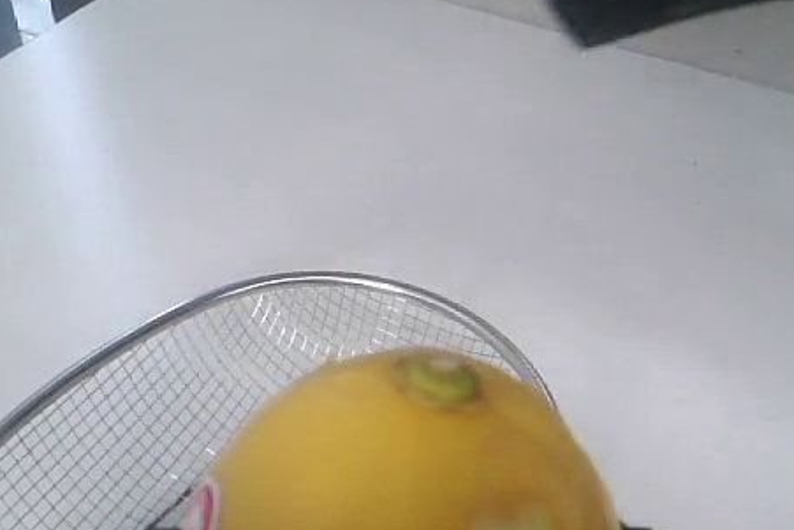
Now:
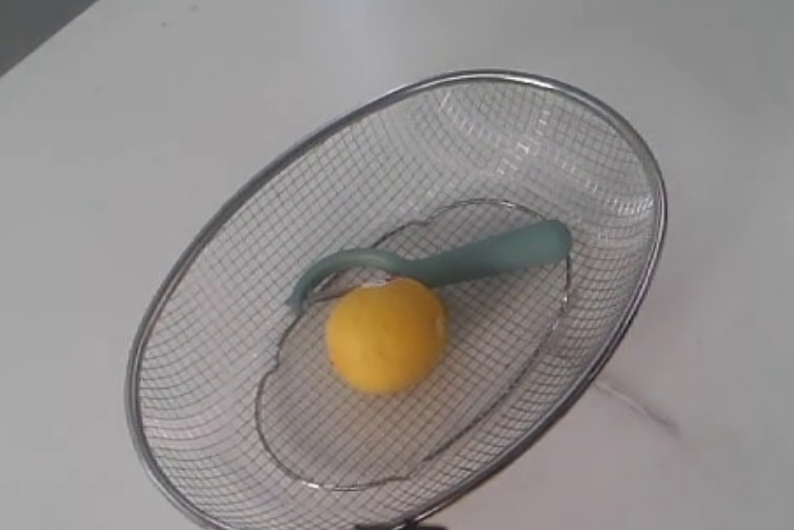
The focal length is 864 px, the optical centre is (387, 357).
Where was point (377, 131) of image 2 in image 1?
[170, 352]
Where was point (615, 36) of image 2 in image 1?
[426, 233]
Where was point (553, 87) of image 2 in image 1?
[389, 287]
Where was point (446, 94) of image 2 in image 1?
[257, 301]
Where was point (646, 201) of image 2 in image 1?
hidden
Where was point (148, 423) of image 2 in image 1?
out of view
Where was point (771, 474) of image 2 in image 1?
out of view
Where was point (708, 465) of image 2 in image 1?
out of view
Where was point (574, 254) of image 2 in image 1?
hidden
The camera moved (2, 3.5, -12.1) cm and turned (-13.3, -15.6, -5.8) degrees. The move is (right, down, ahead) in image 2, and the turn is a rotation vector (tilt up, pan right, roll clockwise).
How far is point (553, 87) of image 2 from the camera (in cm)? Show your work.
Match in image 1: (389, 287)
Lens distortion: small
Without the rotation = (389, 287) rotated by (13.3, 15.6, 5.8) degrees = (656, 82)
Shift in x = 656 − 553 = 103 px
Pixels from centre = 656 − 387 = 269 px
Depth = (focal length × move right − pixels from centre × move ahead) ÷ shift = (864 × 2 − 269 × (-12.1)) ÷ 103 = (1728 − (-3254.9)) ÷ 103 = 4982.9 ÷ 103 = 48.4 cm
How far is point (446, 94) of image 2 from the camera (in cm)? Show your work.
Match in image 1: (257, 301)
Lens distortion: small
Without the rotation = (257, 301) rotated by (13.3, 15.6, 5.8) degrees = (511, 91)
Shift in x = 511 − 446 = 65 px
Pixels from centre = 511 − 387 = 124 px
Depth = (focal length × move right − pixels from centre × move ahead) ÷ shift = (864 × 2 − 124 × (-12.1)) ÷ 65 = (1728 − (-1500.4)) ÷ 65 = 3228.4 ÷ 65 = 49.7 cm
